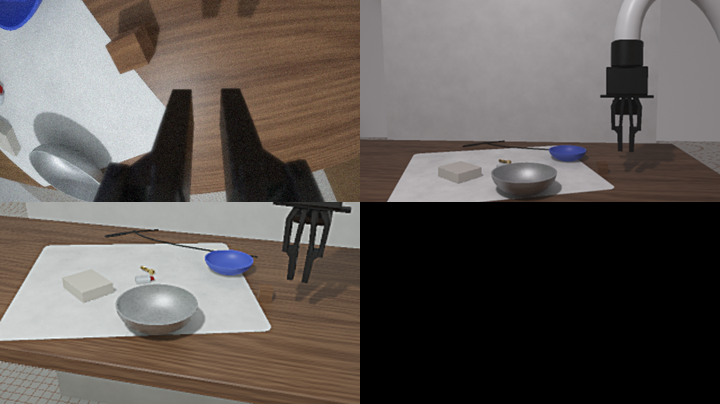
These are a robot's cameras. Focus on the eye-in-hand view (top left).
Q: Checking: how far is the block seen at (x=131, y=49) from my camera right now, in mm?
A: Somewhere near 119 millimeters.
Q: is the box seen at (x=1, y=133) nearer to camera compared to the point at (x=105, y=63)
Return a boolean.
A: False
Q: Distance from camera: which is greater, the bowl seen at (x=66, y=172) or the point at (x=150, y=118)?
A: The farther one is the bowl seen at (x=66, y=172).
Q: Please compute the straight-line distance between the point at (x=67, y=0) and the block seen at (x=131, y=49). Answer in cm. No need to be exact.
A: Estimated: 8 centimeters.
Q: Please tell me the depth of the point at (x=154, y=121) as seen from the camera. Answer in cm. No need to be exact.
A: The camera is 19 centimeters from the point at (x=154, y=121).
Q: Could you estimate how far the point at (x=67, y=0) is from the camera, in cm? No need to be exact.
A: Roughly 12 centimeters from the viewpoint.
